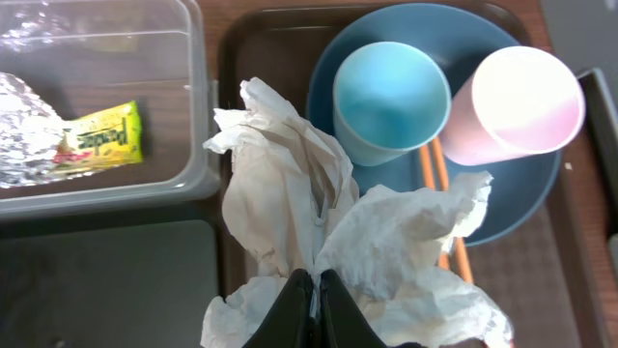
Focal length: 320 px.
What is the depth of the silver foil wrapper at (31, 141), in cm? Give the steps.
Real span ≈ 8.0 cm
Edge pixels: (31, 89), (31, 185)
Span in pixels = 185 − 89 = 96 px
Depth = focal length × real span ÷ span in pixels = 320 × 8.0 ÷ 96 = 26.7 cm
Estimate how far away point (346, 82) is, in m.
0.214
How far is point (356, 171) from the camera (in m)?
0.278
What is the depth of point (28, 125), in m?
0.253
